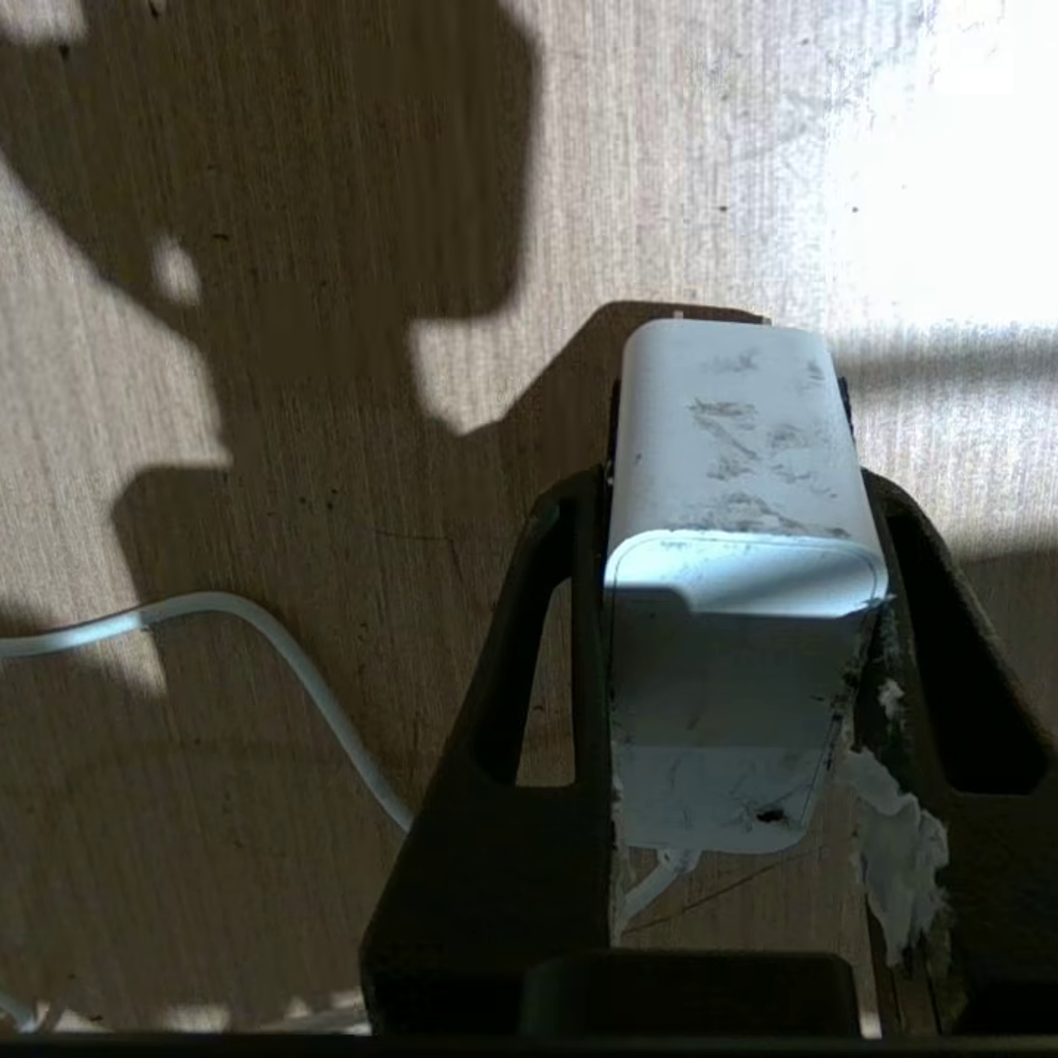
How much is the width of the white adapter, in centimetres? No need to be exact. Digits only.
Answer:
3
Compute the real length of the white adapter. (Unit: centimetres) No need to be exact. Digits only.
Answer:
7
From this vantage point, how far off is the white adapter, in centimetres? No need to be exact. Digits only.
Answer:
10
